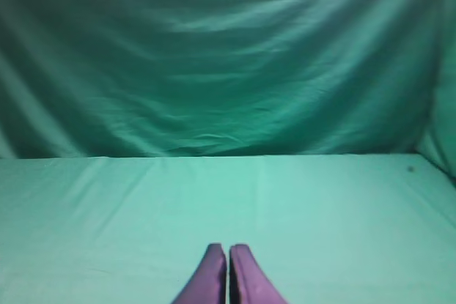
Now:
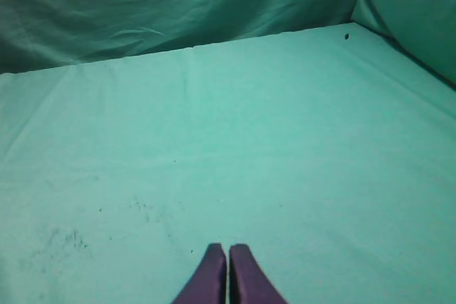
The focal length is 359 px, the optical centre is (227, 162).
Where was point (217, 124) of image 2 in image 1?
[282, 242]
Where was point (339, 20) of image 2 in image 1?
[403, 149]
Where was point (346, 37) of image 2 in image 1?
[408, 169]
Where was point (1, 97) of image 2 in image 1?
[97, 180]
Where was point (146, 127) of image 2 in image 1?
[218, 233]
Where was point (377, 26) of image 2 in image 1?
[440, 162]
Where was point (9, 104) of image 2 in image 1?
[104, 188]
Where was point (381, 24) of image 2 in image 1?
[444, 161]
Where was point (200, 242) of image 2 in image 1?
out of view
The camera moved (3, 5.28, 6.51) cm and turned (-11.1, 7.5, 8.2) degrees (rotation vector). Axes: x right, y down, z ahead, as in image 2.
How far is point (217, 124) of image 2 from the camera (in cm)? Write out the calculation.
In image 1: (282, 242)
Lens distortion: small
Without the rotation = (282, 242) rotated by (11.1, -7.5, -8.2) degrees = (239, 166)
Shift in y = 166 − 124 = 42 px
Pixels from centre = 166 − 162 = 4 px
Depth = (focal length × move down − pixels from centre × move ahead) ÷ shift = (359 × 5.28 − 4 × 6.51) ÷ 42 = (1895.52 − 26.04) ÷ 42 = 1869.48 ÷ 42 = 44.5 cm
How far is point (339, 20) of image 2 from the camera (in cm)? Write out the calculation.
In image 1: (403, 149)
Lens distortion: small
Without the rotation = (403, 149) rotated by (11.1, -7.5, -8.2) degrees = (344, 59)
Shift in y = 59 − 20 = 39 px
Pixels from centre = 59 − 162 = -103 px
Depth = (focal length × move down − pixels from centre × move ahead) ÷ shift = (359 × 5.28 − (-103) × 6.51) ÷ 39 = (1895.52 − (-670.53)) ÷ 39 = 2566.05 ÷ 39 = 65.8 cm
